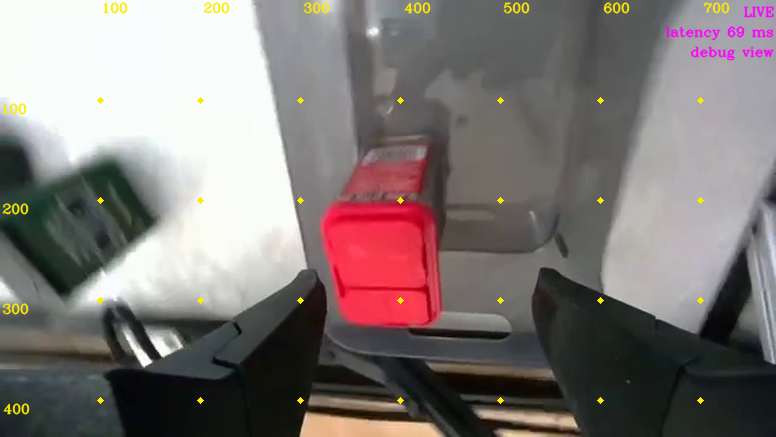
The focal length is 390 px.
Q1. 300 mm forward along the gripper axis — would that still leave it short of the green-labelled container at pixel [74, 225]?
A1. no

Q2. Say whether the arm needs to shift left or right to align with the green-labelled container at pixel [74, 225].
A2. left

